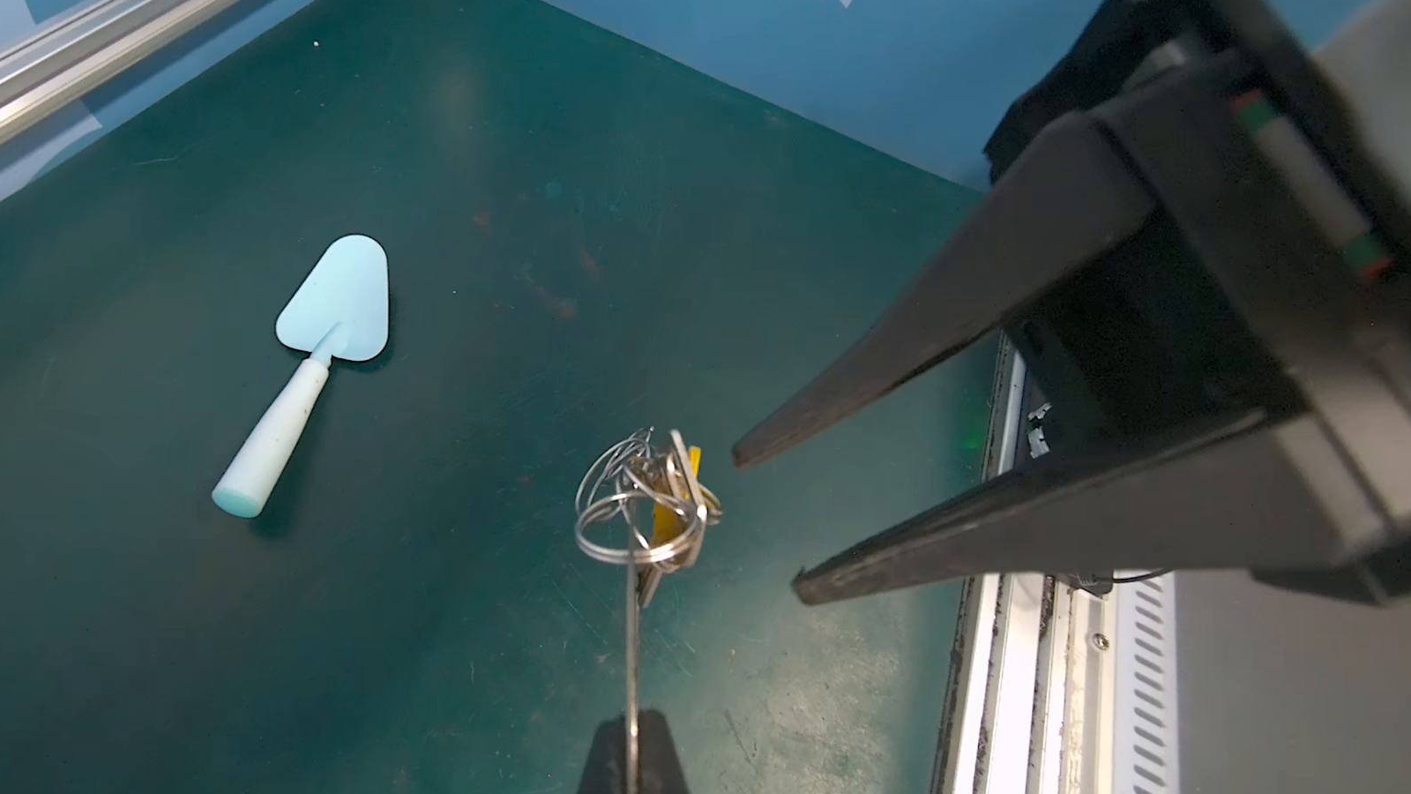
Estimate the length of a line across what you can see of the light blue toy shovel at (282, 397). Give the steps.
Actual size ~ 18.2 cm
Opposite edges: (212, 495), (386, 256)
Size in pixels = sqrt((386 - 212)**2 + (495 - 256)**2) = 296 px
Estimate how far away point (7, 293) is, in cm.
39.3
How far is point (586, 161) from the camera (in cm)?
53.1
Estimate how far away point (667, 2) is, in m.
0.627
